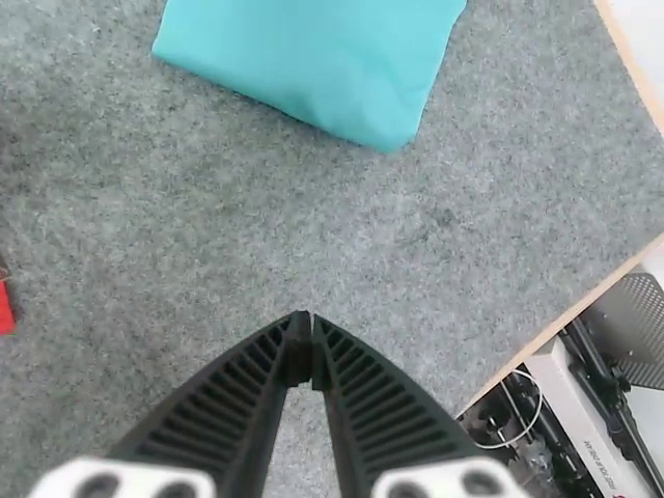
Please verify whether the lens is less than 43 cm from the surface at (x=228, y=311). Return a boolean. True
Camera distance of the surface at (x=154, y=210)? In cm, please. 24.7
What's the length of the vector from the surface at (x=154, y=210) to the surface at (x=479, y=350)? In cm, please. 21.3
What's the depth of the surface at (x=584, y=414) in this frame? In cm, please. 101.5
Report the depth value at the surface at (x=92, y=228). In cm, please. 23.8
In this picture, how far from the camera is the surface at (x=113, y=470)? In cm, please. 7.2
